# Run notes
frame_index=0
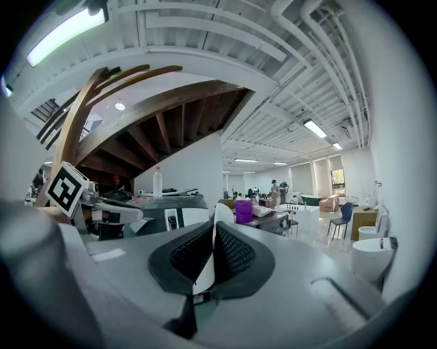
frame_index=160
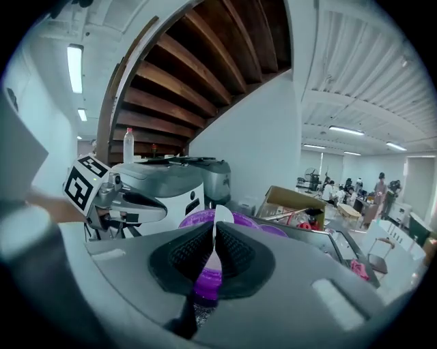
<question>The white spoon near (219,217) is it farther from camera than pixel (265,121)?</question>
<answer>No</answer>
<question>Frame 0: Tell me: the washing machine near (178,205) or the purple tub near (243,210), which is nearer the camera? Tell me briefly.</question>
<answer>Going with the washing machine.</answer>
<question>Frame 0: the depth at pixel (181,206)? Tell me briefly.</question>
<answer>About 0.655 meters from the camera.</answer>
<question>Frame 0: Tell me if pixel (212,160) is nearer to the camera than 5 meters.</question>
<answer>Yes</answer>
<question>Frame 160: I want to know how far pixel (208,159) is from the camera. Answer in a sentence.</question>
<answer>The depth is 1.162 meters.</answer>
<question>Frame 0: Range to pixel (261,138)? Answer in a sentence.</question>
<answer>It's 3.026 meters away.</answer>
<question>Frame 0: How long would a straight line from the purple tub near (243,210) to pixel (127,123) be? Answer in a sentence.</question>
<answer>I get 1.173 meters.</answer>
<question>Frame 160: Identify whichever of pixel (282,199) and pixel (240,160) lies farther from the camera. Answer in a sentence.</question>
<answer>My answer is pixel (240,160).</answer>
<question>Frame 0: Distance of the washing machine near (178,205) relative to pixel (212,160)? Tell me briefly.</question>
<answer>1.636 meters or so.</answer>
